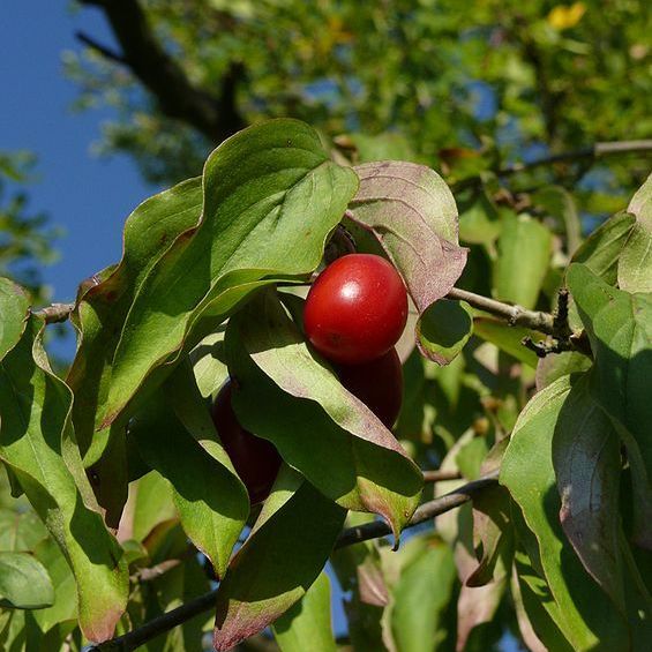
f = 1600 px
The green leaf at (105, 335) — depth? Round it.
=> 26cm.
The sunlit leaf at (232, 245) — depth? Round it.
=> 26cm.
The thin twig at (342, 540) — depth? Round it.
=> 30cm.
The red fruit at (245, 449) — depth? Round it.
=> 27cm.
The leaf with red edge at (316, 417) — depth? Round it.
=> 26cm.
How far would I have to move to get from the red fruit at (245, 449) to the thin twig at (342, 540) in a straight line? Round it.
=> 4cm.
